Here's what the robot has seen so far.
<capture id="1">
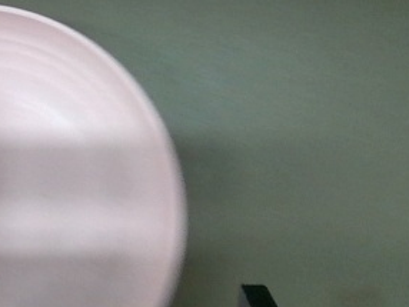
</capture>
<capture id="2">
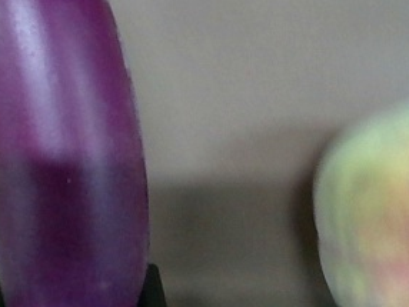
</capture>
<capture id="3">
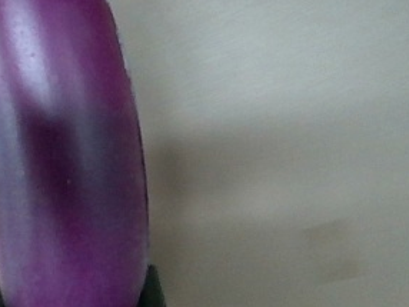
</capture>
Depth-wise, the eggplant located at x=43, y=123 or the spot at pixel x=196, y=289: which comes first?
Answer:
the eggplant located at x=43, y=123
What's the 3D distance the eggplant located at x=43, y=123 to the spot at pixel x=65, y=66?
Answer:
1.1 cm
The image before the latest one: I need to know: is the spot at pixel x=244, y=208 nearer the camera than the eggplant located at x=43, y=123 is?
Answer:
nope
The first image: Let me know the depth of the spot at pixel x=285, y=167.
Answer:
29.7 cm
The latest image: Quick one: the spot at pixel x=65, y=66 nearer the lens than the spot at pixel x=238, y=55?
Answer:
yep
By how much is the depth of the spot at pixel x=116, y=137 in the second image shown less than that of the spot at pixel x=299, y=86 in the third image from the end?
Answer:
19.1 cm
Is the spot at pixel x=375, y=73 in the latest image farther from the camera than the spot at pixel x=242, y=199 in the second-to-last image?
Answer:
yep
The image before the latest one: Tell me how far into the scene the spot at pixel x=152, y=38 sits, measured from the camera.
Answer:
19.2 cm
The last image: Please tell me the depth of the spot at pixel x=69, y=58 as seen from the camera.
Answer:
10.1 cm
